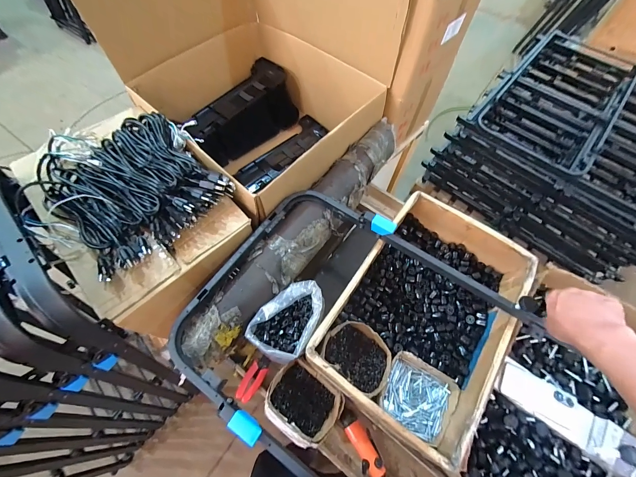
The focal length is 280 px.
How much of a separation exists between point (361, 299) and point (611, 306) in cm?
47.1

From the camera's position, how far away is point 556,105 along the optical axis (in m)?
1.476

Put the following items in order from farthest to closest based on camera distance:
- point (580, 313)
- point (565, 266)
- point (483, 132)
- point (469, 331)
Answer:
1. point (565, 266)
2. point (483, 132)
3. point (469, 331)
4. point (580, 313)

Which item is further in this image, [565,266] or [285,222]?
[565,266]

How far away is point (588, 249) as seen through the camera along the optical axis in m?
1.431

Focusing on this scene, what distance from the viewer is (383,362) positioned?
67.6cm

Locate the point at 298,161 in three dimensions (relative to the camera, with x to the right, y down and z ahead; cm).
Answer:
(-4.8, -19.2, 68.7)

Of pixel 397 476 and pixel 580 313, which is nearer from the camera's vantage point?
pixel 580 313

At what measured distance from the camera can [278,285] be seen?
66.1 cm

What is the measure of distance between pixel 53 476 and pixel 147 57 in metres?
1.190

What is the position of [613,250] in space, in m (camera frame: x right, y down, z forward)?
(1.427, 0.058, 1.329)

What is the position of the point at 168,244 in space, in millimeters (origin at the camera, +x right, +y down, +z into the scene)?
(-330, 14, 609)

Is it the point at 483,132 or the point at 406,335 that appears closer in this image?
the point at 406,335

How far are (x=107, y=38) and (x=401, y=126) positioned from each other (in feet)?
2.831

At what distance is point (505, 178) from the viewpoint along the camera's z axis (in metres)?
1.490

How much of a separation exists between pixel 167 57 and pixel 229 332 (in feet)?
2.740

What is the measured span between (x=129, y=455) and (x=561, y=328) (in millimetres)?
1544

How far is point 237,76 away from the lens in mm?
1024

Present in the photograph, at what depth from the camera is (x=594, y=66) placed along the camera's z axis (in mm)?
1686

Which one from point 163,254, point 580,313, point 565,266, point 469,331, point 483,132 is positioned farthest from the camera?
point 565,266

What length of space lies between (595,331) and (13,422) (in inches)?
38.06

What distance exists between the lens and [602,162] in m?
1.701

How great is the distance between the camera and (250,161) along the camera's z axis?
102.4cm
